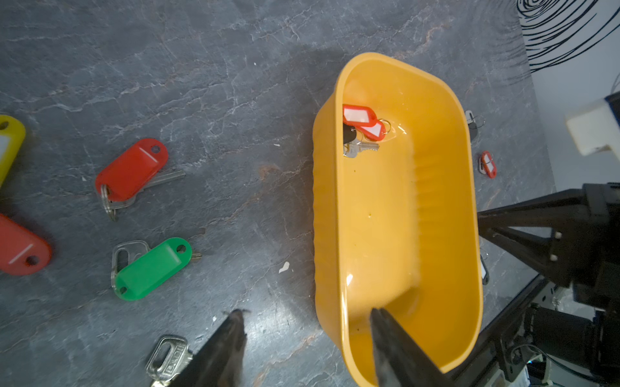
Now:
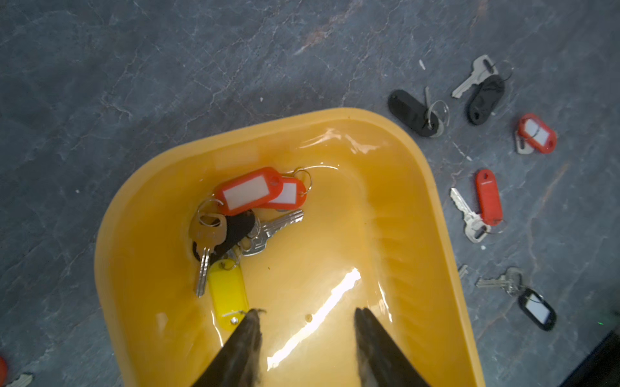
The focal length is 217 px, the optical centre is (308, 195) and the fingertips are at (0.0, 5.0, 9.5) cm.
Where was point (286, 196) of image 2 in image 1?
[375, 130]
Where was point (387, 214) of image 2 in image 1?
[424, 164]
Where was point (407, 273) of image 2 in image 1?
[433, 199]
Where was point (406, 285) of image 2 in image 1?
[429, 209]
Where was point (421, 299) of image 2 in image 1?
[443, 213]
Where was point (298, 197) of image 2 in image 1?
[380, 134]
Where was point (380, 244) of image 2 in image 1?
[414, 186]
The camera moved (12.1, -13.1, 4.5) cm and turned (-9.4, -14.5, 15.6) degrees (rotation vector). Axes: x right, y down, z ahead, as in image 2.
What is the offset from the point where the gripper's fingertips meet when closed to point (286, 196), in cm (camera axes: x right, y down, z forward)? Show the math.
Match in image 1: (375, 130)
Lens distortion: small
With the camera's turn undone = (375, 130) rotated by (9.4, 14.5, -15.6) degrees = (419, 51)
Disparity in y = 51 - 196 = -145 px
Pixels from centre = 51 - 195 = -144 px
Depth = (focal length * move down - pixels from centre * move ahead) / disparity = (217 * (-13.1) - (-144) * 4.5) / (-145) = (-2842.7 - (-648)) / (-145) = -2194.7 / (-145) = 15.1 cm
Right of the camera = (x - centre x) * depth / focal length = (286 - 308) * 15.1 / 217 = -1.5 cm
Down from the camera = (y - centre y) * depth / focal length = (196 - 195) * 15.1 / 217 = 0.1 cm
Offset = (right, down, depth) - fingertips = (-1.5, 0.1, 15.1) - (0.0, 5.0, 9.5) = (-1.5, -4.9, 5.6) cm
Would closing now pinch that exact spot? no
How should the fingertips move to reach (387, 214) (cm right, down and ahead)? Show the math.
Match in image 1: (424, 164)
Lens distortion: small
With the camera's turn undone = (424, 164) rotated by (9.4, 14.5, -15.6) degrees = (494, 69)
Disparity in y = 69 - 214 = -145 px
Pixels from centre = 69 - 195 = -126 px
Depth = (focal length * move down - pixels from centre * move ahead) / disparity = (217 * (-13.1) - (-126) * 4.5) / (-145) = (-2842.7 - (-567)) / (-145) = -2275.7 / (-145) = 15.7 cm
Right of the camera = (x - centre x) * depth / focal length = (387 - 308) * 15.7 / 217 = 5.7 cm
Down from the camera = (y - centre y) * depth / focal length = (214 - 195) * 15.7 / 217 = 1.4 cm
Offset = (right, down, depth) - fingertips = (5.7, 1.4, 15.7) - (0.0, 5.0, 9.5) = (5.7, -3.6, 6.2) cm
Would closing now pinch that exact spot? no
